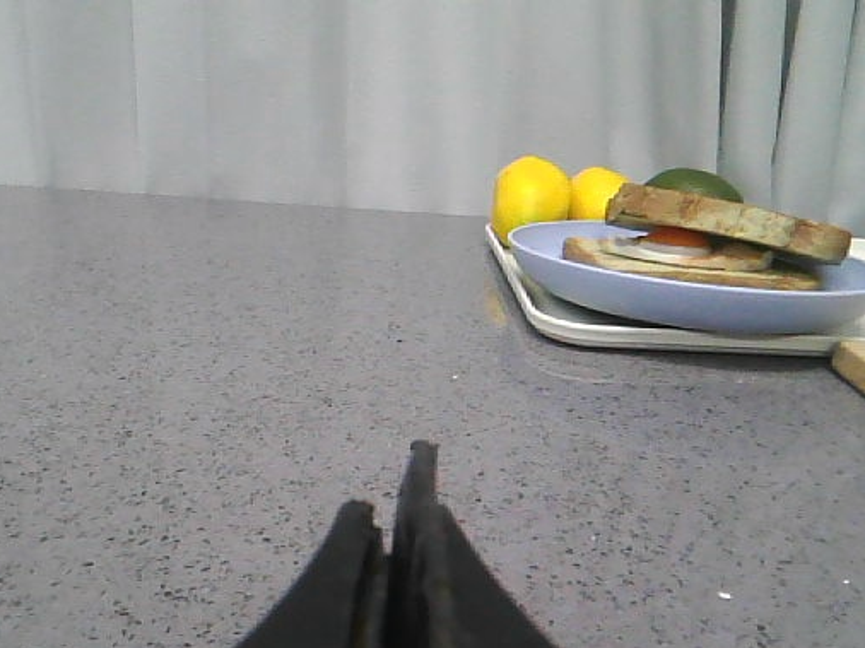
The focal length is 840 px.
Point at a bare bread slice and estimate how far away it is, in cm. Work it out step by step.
Location: (638, 206)
Edge pixels: (610, 201), (849, 243)
Size in pixels = √((849 - 610)² + (243 - 201)²) = 243 px
Actual size ≈ 13.7 cm
Distance = focal length · actual size / size in pixels = 840 · 13.7 / 243 = 47.4 cm
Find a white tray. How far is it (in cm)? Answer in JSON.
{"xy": [556, 317], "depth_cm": 49.2}
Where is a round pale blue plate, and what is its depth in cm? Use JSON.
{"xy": [665, 300], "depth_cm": 43.2}
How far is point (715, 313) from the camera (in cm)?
43.2
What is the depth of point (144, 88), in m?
0.73
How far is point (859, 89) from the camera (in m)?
0.75
